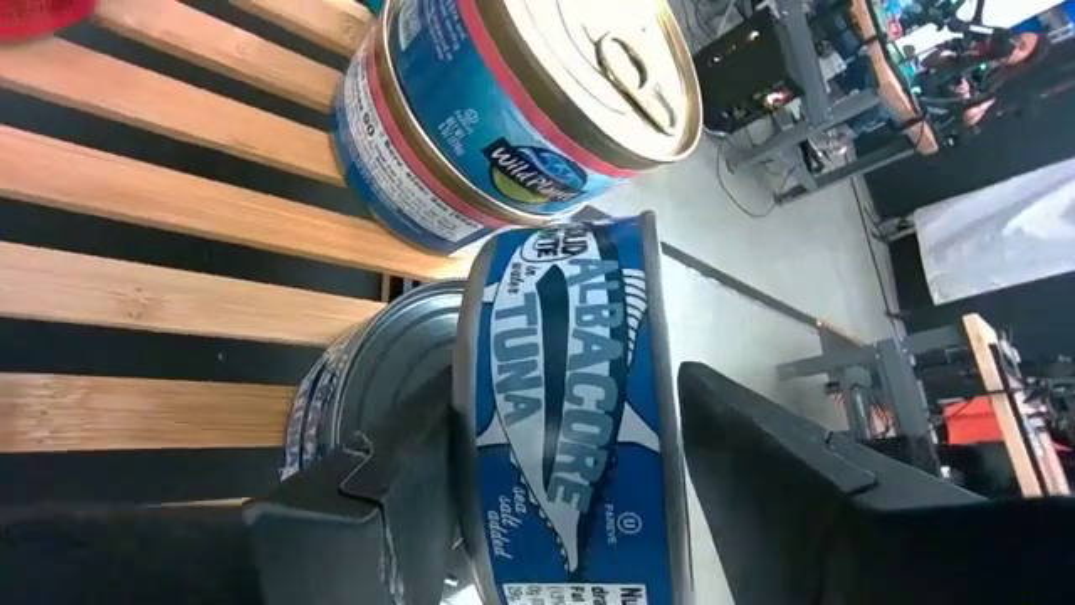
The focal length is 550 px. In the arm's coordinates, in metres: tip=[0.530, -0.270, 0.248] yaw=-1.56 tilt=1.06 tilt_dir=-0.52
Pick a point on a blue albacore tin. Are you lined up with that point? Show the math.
Blue albacore tin: at (563, 404)
Going straight down, the gripper lands at: (396, 452)
Error right in the image ≈ -0.018 m (measured parallel to the ground, though from here the point appears right of the landing spot)
Error up in the image ≈ -0.009 m (measured parallel to the ground, though from here the point appears above the landing spot)
Image right, in the arm's axes = (cos(yaw), sin(yaw)) = (cos(-1.56), sin(-1.56)) = (0.011, -1.000)
Image up, in the arm's axes = (-sin(yaw), cos(yaw)) = (1.000, 0.011)
Move = error right · image right + error up · image up = -0.018 · (0.011, -1.000) + (-0.009) · (1.000, 0.011) = (-0.009, 0.018) m
New position = tip + move = (0.530, -0.270) + (-0.009, 0.018) = (0.521, -0.252) m
Distance to move = √((-0.009)² + 0.018²) = 0.02012 m
Lined up (within 0.02 m)? 0.02012 ≥ 0.02, so no
